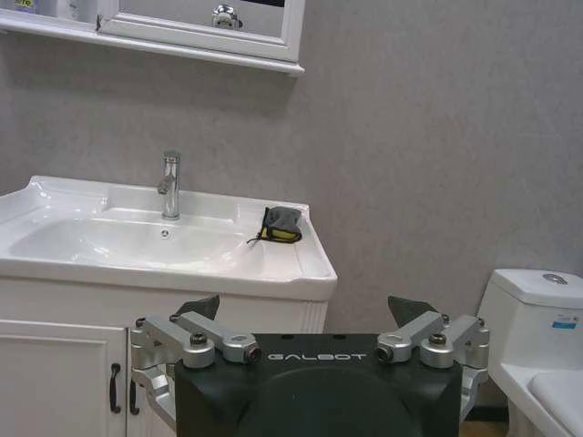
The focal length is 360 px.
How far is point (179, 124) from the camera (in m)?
1.01
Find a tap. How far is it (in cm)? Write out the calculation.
Position in the image: (168, 187)
Edges: (168, 219), (169, 150)
Span in pixels = √((169 - 168)² + (219 - 150)²) = 69 px
Real span ≈ 19.8 cm
Depth = focal length · real span / span in pixels = 360 · 19.8 / 69 = 103.3 cm
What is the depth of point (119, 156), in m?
1.02
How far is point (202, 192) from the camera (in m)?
1.07
